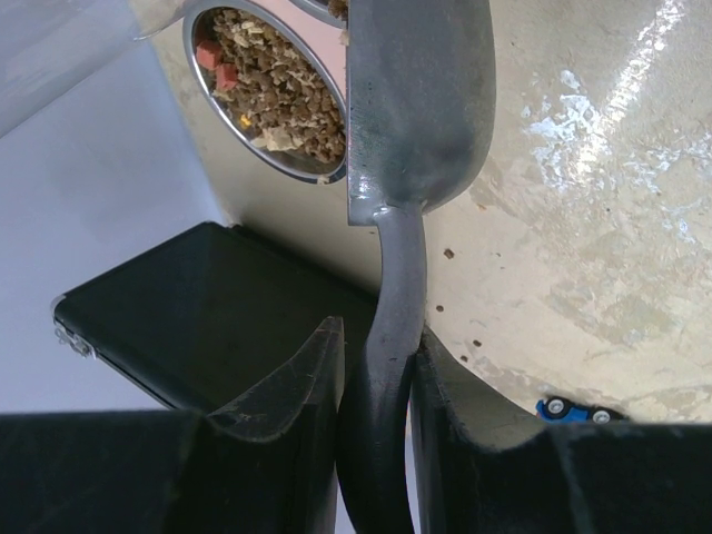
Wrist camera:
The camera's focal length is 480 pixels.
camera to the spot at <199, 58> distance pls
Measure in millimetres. 318
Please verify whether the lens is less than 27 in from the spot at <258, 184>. Yes
